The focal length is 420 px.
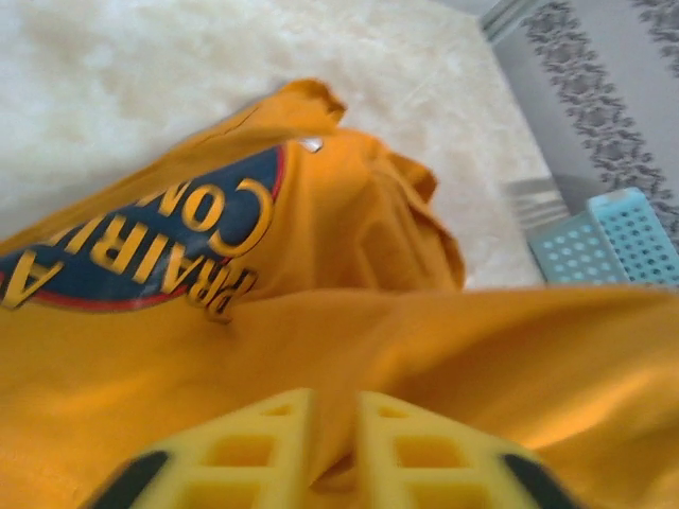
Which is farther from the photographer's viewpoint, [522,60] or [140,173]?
[522,60]

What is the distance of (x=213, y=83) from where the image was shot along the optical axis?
0.323 metres

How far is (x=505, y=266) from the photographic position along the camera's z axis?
18.19 inches

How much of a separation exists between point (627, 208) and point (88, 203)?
652 millimetres

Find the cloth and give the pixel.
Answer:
(318, 233)

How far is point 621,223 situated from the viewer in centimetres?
58.7

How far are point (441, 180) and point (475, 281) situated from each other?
0.115 metres

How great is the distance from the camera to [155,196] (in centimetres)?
20.3

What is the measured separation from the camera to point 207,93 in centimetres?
31.6

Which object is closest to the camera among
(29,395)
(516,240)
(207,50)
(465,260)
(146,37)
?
(29,395)

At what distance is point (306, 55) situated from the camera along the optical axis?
39.9 centimetres

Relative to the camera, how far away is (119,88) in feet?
0.903

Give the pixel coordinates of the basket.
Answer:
[610, 239]

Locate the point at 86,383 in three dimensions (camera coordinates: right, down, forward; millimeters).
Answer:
(-108, 55, 182)

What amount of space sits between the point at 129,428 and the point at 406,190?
24.5 cm

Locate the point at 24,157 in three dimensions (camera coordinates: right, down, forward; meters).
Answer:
(-0.170, -0.056, 0.228)

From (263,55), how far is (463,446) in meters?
0.373

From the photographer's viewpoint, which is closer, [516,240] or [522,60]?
[516,240]

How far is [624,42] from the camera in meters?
0.594
